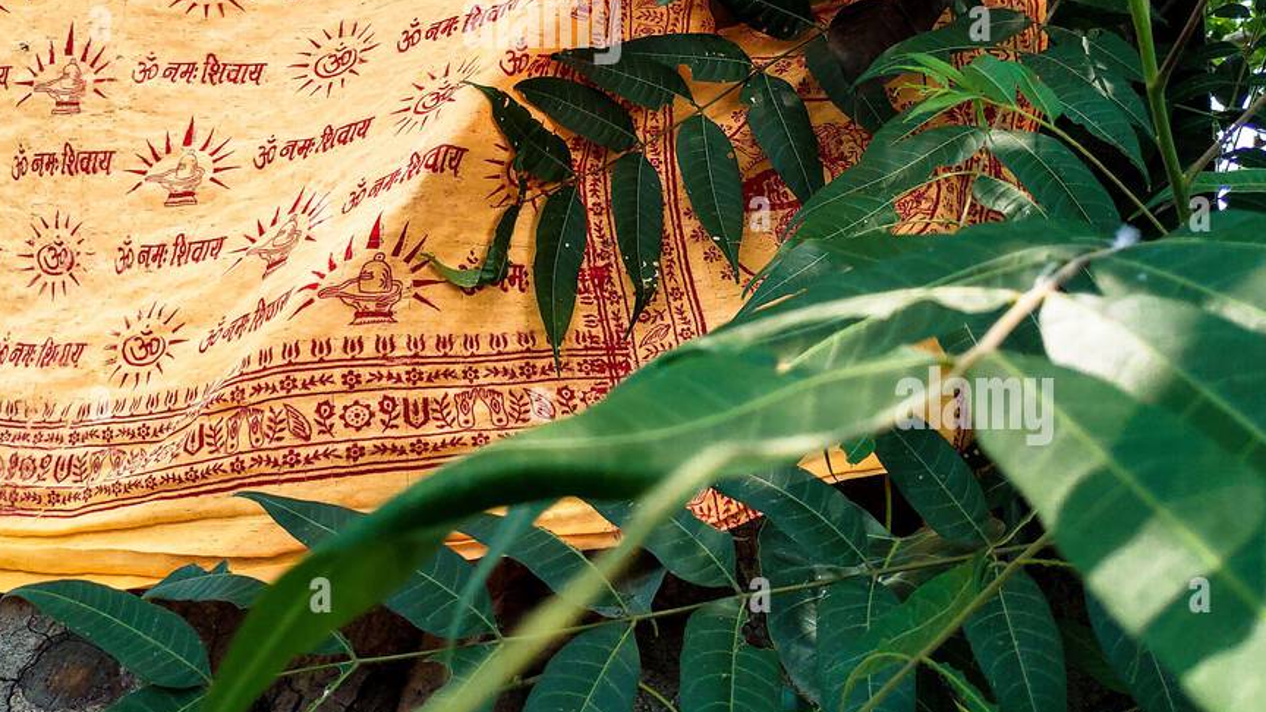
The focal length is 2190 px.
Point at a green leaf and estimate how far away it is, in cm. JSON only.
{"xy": [422, 588], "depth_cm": 112.8}
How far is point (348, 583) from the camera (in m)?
0.615
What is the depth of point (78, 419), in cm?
154.4
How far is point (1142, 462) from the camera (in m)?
0.627
